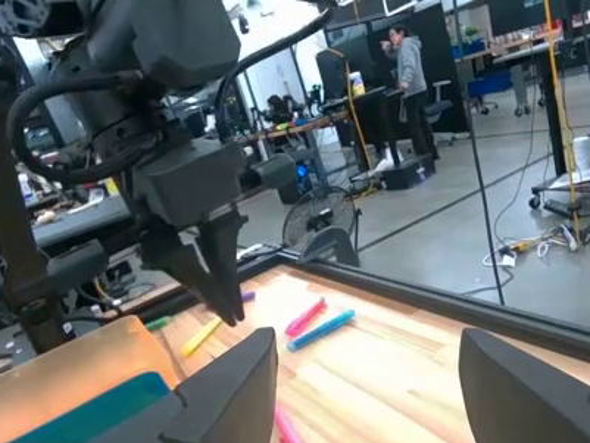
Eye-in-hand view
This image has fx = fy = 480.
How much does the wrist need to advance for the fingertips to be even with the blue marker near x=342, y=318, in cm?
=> 39.7 centimeters
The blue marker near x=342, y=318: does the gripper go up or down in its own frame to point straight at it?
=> down
